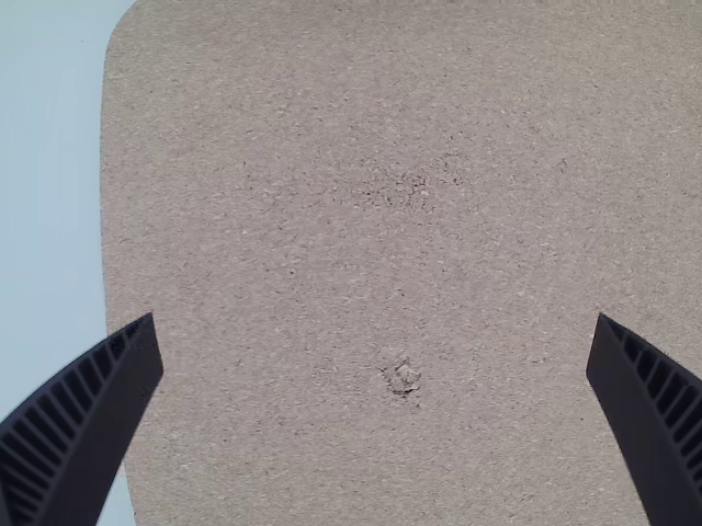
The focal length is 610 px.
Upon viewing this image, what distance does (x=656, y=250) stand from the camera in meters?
0.22

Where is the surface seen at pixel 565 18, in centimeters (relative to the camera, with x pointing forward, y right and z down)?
(22.9, 8.1, -11.1)

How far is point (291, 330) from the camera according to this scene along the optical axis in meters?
0.23

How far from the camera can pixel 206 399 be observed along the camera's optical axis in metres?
0.23

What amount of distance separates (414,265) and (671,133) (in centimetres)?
12.6

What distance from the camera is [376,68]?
230 mm

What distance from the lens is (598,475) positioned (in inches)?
8.54

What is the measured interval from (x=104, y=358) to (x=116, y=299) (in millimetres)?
136

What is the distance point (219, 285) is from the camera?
228 millimetres

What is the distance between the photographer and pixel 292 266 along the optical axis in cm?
22.7

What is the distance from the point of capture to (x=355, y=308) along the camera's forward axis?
0.737ft

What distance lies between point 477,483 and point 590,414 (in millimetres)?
52

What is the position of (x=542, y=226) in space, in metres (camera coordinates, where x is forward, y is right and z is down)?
(0.224, 0.063, -0.018)

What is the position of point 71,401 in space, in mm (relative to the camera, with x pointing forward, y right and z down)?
(91, -54, 22)

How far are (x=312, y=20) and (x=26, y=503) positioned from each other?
8.58 inches

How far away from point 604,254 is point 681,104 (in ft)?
0.27

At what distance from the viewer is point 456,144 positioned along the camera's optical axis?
227 mm
